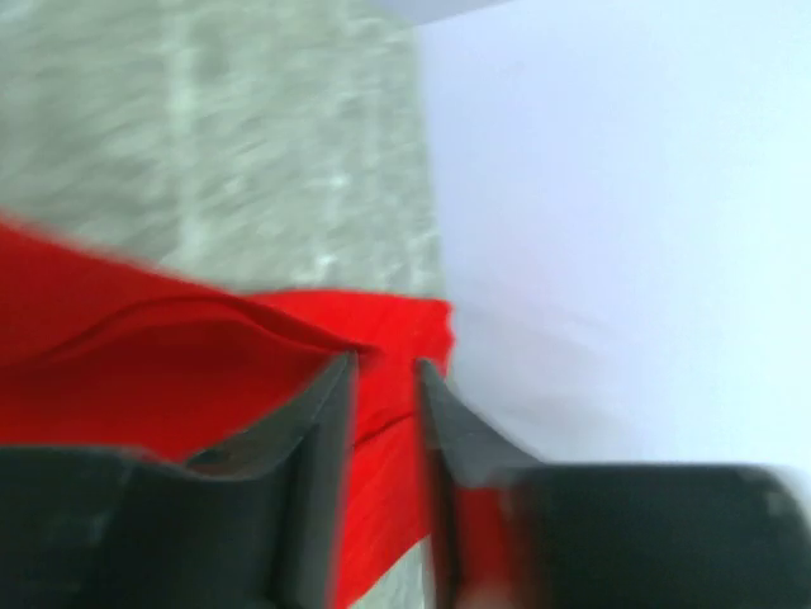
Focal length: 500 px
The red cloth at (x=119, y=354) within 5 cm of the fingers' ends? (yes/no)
No
